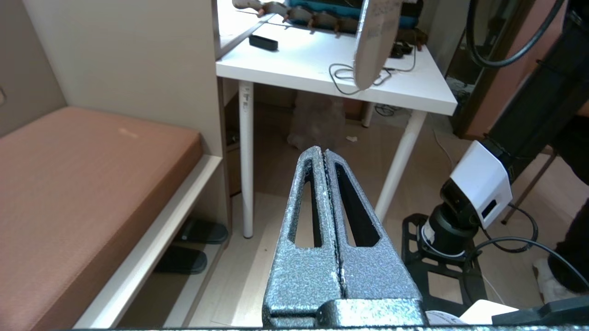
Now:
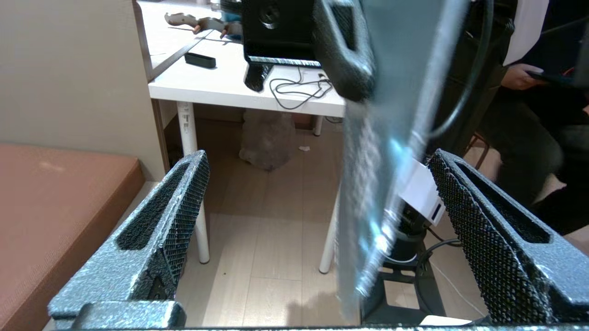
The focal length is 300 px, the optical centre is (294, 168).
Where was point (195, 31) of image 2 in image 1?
[259, 15]
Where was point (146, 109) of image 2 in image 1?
[211, 85]
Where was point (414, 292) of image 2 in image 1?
[458, 288]
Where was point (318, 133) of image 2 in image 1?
[367, 124]
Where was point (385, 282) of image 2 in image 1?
[429, 273]
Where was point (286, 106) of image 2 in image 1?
[344, 91]
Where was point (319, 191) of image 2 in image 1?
[363, 182]
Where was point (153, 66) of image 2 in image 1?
[222, 46]
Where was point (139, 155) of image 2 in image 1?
[201, 129]
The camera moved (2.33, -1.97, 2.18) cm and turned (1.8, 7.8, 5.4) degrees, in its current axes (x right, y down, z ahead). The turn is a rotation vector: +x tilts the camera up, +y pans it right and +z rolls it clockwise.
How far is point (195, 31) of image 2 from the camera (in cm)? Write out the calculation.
In image 1: (259, 15)
Lens distortion: small
Without the rotation = (259, 15) rotated by (-1.8, -7.8, -5.4) degrees = (203, 28)
Disparity in x = 203 − 195 = 8 px, too small to triangulate
Depth by eye ≈ 103.0 cm
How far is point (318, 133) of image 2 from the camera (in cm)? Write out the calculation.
In image 1: (367, 124)
Lens distortion: small
Without the rotation = (367, 124) rotated by (-1.8, -7.8, -5.4) degrees = (321, 130)
Disparity in x = 321 − 318 = 3 px, too small to triangulate
Depth by eye ≈ 197.1 cm
